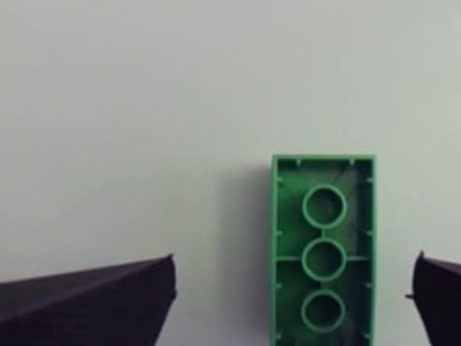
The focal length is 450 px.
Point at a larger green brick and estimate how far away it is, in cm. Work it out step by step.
Position in the image: (321, 184)
Endpoints: (272, 257), (374, 257)
Apparent size = 374 − 272 = 102 px
Real size ≈ 3.0 cm
Distance from the camera = focal length × real size ÷ apparent size = 450 × 3.0 ÷ 102 = 13.2 cm
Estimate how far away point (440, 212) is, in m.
0.152
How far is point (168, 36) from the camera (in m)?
0.163
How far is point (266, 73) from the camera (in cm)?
16.0
